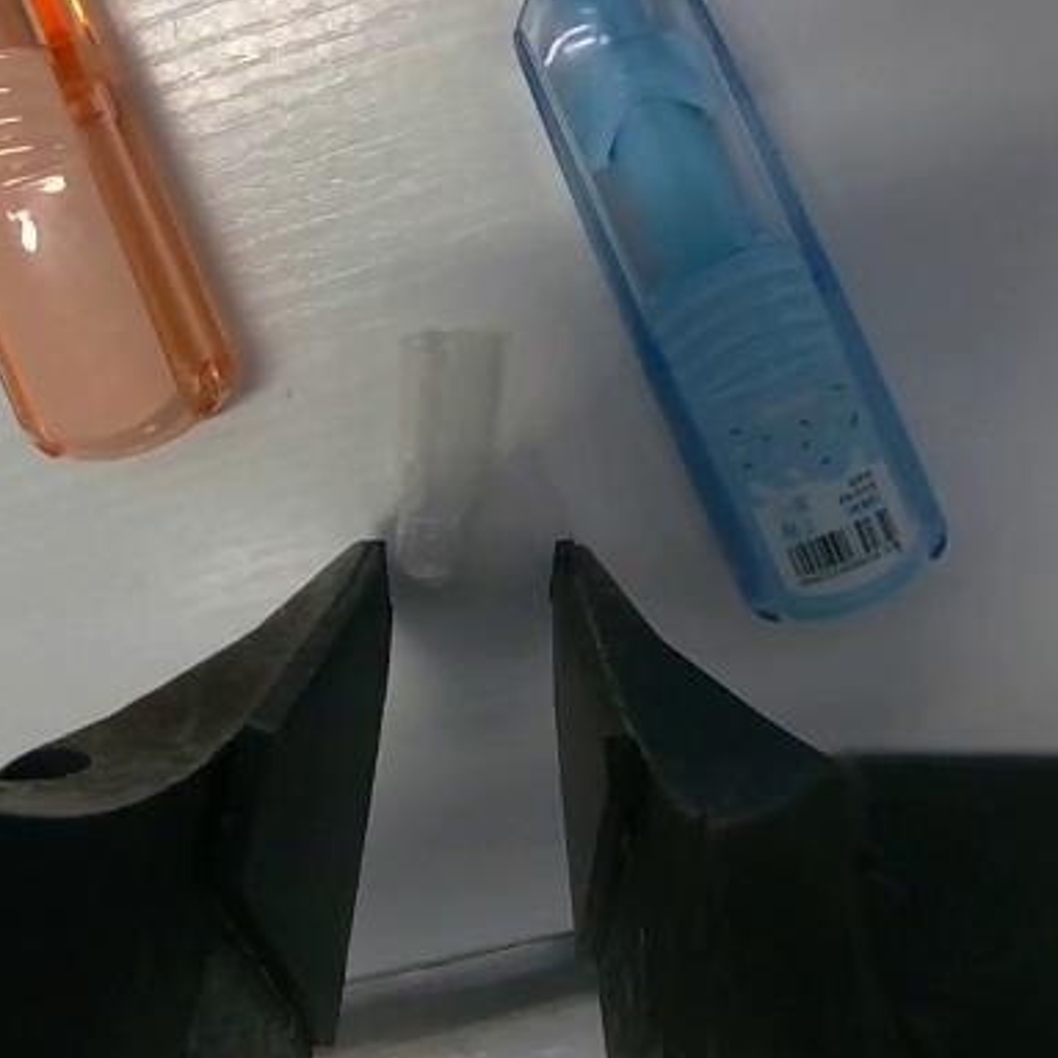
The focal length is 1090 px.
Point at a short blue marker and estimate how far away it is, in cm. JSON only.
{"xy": [730, 277], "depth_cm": 12.0}
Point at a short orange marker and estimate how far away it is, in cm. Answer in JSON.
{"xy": [4, 111], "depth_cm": 12.0}
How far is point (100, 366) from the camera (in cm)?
12.8
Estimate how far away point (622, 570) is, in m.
0.15
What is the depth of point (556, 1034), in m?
0.17
